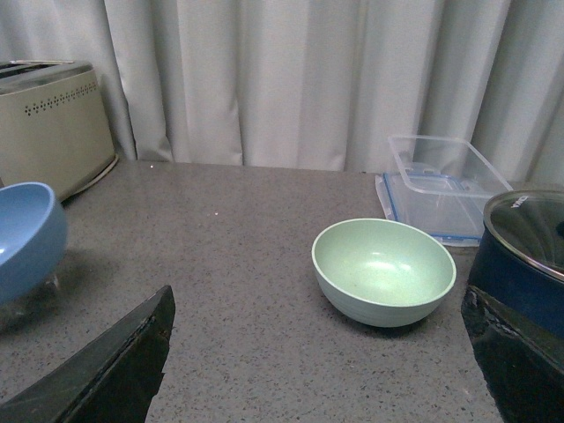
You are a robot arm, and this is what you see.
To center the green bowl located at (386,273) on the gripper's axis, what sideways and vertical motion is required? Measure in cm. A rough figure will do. Right: 11 cm, down: 18 cm.
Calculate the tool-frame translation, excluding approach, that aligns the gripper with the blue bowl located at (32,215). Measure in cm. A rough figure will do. Left: 29 cm, down: 12 cm.
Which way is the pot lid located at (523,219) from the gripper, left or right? Right.
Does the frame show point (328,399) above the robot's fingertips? No.
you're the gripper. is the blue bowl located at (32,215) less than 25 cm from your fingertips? No.
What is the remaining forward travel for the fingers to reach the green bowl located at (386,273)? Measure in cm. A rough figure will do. 23 cm.
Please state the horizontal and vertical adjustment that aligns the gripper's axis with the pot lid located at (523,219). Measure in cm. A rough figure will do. Right: 24 cm, down: 11 cm.
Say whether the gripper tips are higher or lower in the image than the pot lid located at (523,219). Lower.
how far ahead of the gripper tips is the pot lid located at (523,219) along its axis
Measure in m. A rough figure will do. 0.24 m.
